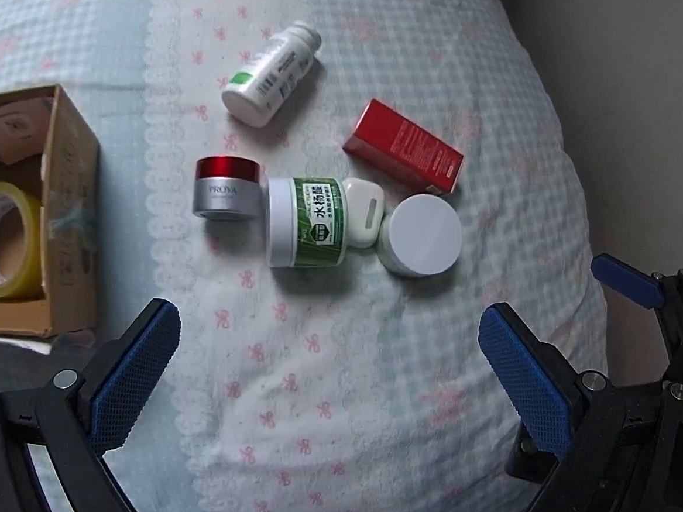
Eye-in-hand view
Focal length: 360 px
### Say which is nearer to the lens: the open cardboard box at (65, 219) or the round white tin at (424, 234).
The open cardboard box

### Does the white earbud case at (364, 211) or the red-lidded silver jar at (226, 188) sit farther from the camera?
The white earbud case

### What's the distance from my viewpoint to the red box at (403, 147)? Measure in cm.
29.9 cm

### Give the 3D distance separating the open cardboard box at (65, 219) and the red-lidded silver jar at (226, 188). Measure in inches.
4.7 in

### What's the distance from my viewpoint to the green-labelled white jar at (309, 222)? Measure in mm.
241 mm

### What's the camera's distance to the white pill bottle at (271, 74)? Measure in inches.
11.0 in

